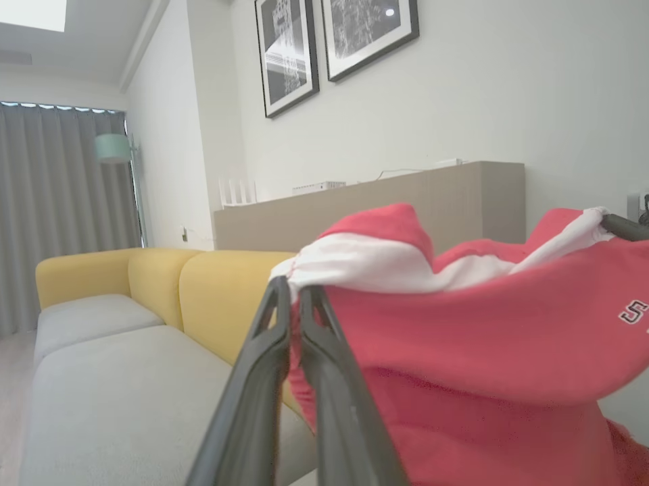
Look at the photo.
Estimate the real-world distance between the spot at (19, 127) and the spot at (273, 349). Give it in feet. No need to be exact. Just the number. 13
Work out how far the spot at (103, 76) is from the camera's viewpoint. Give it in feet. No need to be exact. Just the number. 10
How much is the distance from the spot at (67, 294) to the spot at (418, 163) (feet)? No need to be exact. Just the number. 9
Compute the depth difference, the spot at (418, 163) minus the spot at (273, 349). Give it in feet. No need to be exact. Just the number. 4
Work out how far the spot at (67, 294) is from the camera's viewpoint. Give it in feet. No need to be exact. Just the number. 7
